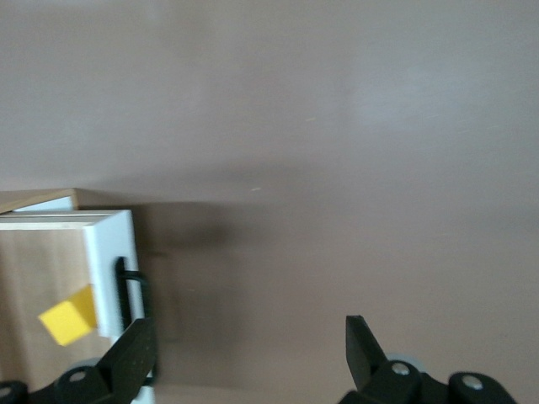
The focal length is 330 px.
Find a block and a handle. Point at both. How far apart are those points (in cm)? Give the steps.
Block: pixel (69, 319), depth ≈ 42.6 cm
Handle: pixel (123, 289), depth ≈ 42.4 cm
Gap in the image plane ≈ 8.3 cm
Depth gap = 42.6 - 42.4 = 0.2 cm
Total distance = sqrt(gap in the image plane^2 + depth gap^2) = sqrt(8.3^2 + 0.2^2) = 8.3 cm
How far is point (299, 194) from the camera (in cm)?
50.7
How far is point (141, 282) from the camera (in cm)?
43.8
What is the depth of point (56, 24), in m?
0.51
